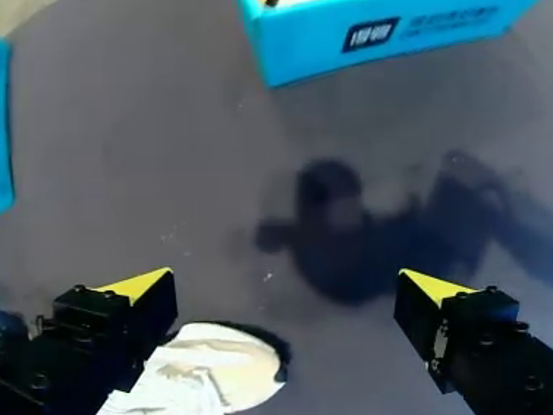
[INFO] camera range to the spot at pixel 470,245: 319 mm
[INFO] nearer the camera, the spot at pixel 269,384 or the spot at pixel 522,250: the spot at pixel 269,384
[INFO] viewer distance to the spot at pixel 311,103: 324 mm
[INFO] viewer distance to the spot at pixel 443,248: 321 mm
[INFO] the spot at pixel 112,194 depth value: 336 mm
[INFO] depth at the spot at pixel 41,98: 340 mm
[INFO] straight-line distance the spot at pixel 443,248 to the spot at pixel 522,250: 135 mm
